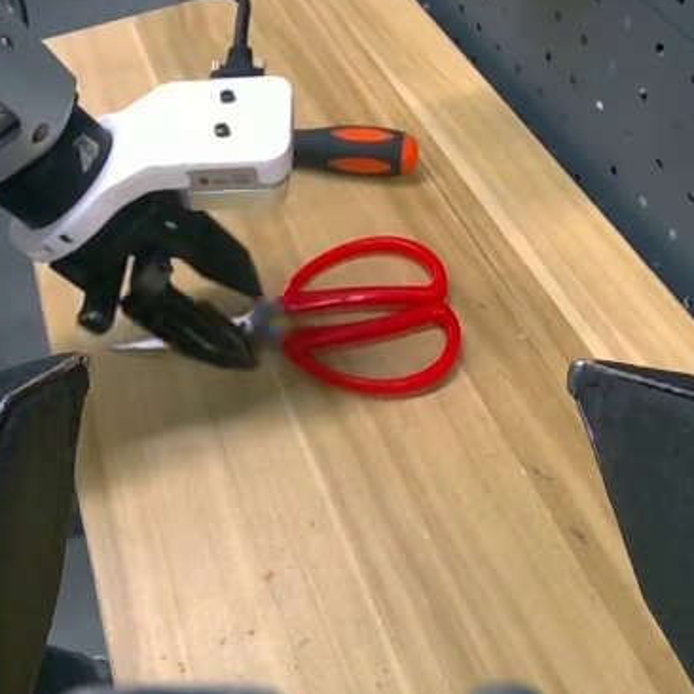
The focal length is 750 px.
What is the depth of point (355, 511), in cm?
29.4
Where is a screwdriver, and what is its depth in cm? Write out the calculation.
Location: (336, 148)
Opposite edges: (356, 126), (356, 173)
Apparent span = 173 - 126 = 47 px
Real span ≈ 2.5 cm
Distance = focal length * real span / apparent span = 750 * 2.5 / 47 = 39.9 cm
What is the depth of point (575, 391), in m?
0.104
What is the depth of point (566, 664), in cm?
25.7
